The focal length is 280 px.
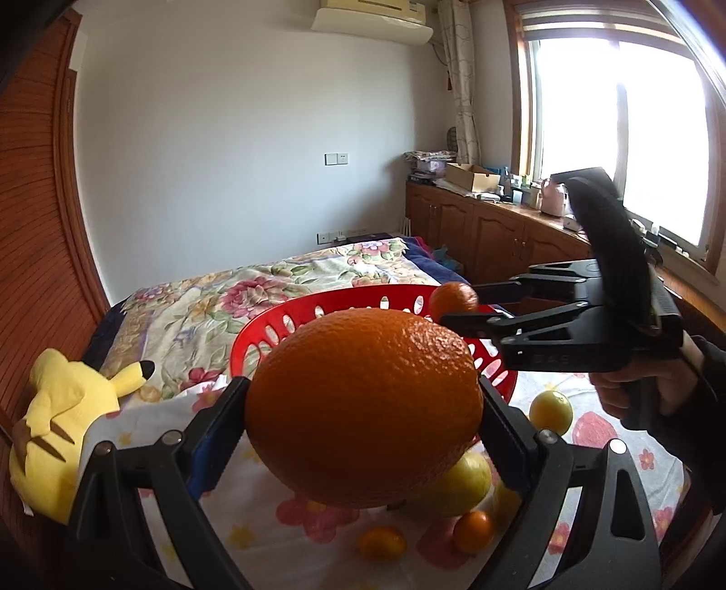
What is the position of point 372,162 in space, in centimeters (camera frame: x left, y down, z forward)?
(-8.7, -103.4, 191.0)

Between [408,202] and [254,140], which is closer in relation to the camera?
[254,140]

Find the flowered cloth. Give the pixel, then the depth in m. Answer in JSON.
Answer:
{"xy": [282, 513], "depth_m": 0.177}

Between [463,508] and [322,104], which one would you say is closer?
[463,508]

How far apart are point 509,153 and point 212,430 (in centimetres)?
206.8

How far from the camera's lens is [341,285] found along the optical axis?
109.4cm

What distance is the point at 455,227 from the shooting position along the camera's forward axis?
5.646ft

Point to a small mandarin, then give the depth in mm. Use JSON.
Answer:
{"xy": [454, 299], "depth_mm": 206}

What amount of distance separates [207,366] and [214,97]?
5.408 ft

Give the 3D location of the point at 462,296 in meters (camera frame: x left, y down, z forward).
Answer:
(-0.079, -0.004, 0.205)

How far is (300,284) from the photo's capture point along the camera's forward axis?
1091mm

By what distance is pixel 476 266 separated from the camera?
1633 millimetres

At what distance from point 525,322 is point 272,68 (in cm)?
201.4

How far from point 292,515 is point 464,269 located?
1775mm

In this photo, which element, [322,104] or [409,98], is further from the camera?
[409,98]

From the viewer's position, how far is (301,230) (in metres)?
1.969

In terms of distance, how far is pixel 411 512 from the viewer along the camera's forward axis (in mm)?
180

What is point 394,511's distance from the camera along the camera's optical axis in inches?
7.17

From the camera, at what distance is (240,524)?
162 millimetres

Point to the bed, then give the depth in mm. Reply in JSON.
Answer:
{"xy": [254, 291], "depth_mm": 1033}
